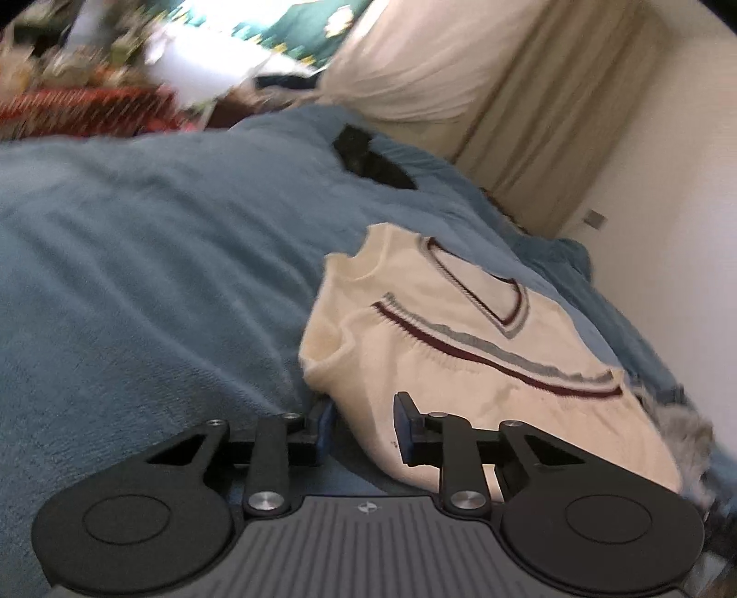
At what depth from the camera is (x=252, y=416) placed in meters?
0.124

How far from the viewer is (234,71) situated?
4.975ft

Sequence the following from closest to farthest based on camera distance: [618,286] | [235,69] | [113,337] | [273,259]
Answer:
[113,337] < [273,259] < [618,286] < [235,69]

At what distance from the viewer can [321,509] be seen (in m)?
0.056

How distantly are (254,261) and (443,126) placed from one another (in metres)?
1.760

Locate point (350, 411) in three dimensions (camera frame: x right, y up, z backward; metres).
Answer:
(-0.008, -0.040, -0.144)

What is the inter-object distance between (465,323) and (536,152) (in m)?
1.797

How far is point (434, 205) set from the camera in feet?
3.119

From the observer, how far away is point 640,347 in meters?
0.882

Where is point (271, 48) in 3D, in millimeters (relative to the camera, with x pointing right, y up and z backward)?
(-564, 1560, -1432)

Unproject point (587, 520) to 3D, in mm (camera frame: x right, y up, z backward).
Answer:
(40, -37, -45)

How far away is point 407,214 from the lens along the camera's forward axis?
709 mm

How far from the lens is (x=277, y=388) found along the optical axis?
0.502 ft

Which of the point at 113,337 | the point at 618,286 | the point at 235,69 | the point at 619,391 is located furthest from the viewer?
the point at 235,69

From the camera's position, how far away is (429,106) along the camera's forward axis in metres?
1.543

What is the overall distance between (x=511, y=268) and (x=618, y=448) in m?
0.477

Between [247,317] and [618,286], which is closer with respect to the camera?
[247,317]

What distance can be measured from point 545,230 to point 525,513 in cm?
213.2

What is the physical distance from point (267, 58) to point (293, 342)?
2052 mm

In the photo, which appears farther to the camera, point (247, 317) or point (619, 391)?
point (619, 391)

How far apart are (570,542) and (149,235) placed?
0.224m

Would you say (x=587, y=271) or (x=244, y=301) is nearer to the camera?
(x=244, y=301)

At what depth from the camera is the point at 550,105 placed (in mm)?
1420
